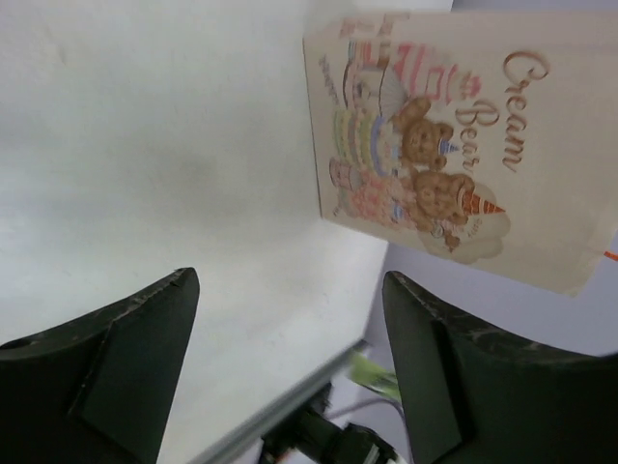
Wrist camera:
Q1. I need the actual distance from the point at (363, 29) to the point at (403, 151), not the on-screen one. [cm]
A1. 11.4 cm.

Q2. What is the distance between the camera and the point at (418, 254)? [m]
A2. 0.767 m.

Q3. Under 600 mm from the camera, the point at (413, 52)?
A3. Yep.

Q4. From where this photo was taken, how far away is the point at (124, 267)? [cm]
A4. 25.4 cm.

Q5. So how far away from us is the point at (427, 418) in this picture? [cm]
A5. 9.5 cm.

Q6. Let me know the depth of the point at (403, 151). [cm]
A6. 34.1 cm.

